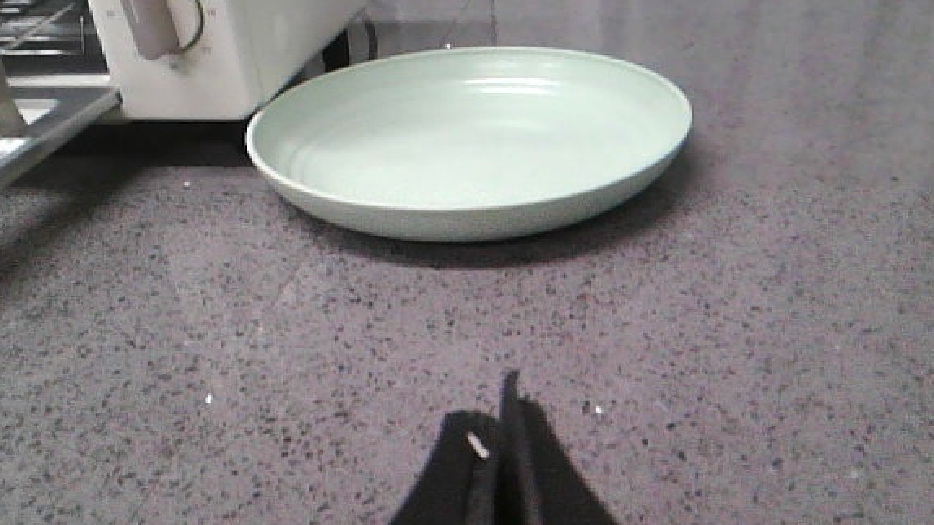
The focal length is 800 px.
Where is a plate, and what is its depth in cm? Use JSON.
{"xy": [455, 143], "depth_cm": 39.0}
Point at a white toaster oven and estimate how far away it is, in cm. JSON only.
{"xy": [172, 0], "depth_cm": 33.9}
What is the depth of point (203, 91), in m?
0.362
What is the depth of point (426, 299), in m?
0.279
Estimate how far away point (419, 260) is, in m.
0.302
